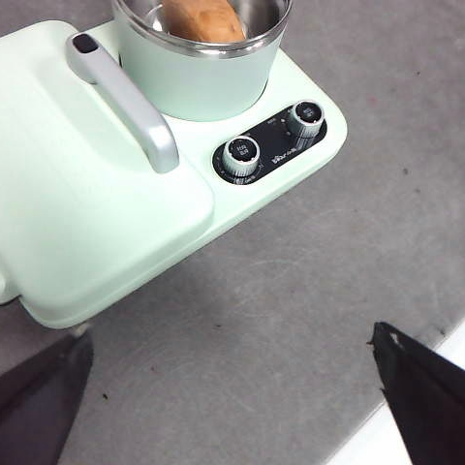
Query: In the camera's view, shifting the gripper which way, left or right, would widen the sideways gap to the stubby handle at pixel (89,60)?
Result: right
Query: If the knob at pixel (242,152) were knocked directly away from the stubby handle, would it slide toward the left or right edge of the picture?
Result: right
